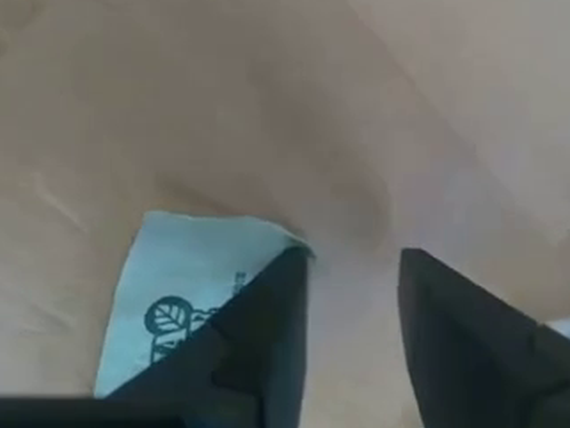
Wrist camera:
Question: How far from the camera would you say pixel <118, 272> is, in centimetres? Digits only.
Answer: 10.9

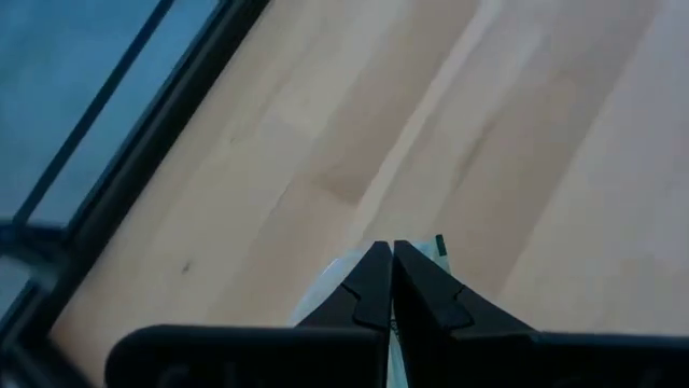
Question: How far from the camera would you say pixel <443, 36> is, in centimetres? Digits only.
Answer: 22.8

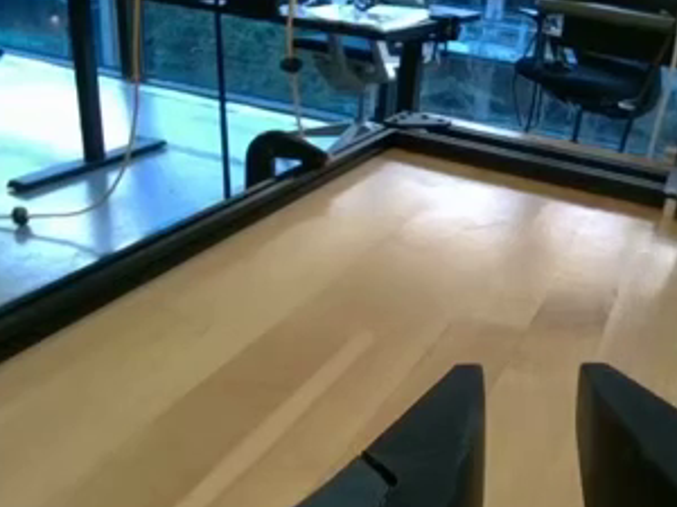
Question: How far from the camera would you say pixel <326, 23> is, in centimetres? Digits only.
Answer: 199.7

